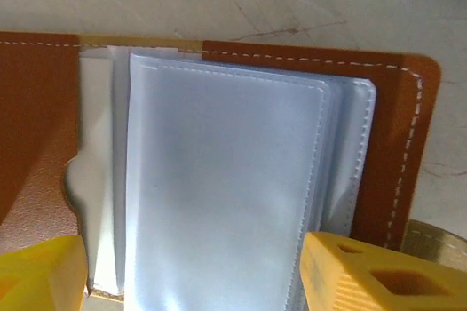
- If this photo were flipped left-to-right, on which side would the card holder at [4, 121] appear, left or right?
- Right.
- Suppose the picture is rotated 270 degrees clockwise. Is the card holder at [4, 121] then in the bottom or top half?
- Bottom.
